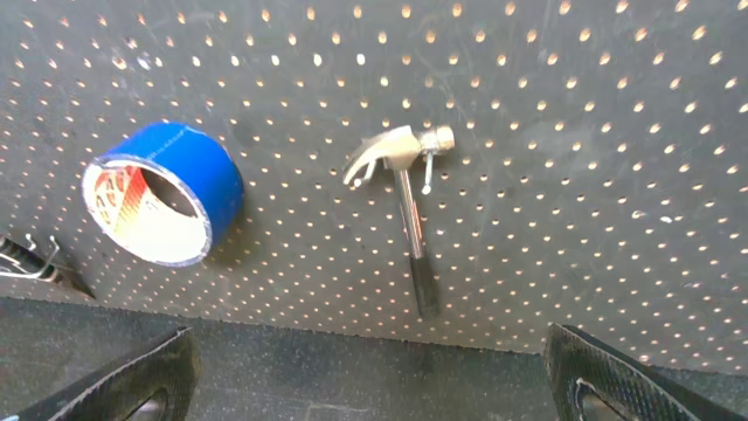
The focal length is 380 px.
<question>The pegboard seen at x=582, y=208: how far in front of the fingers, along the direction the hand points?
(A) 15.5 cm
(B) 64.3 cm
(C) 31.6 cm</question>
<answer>A</answer>
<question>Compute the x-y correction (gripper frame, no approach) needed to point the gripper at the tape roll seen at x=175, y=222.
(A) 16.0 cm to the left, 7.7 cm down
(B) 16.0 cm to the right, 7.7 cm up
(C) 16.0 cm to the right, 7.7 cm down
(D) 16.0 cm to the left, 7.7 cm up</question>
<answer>A</answer>
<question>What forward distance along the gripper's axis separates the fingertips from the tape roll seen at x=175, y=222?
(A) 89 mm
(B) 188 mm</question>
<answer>B</answer>
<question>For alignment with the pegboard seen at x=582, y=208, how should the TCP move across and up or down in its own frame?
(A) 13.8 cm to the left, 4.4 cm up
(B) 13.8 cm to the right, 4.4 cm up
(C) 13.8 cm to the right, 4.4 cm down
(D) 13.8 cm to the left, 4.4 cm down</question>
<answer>C</answer>
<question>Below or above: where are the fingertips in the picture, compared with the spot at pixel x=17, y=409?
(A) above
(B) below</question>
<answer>A</answer>
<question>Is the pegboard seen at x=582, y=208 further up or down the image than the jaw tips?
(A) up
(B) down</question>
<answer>A</answer>
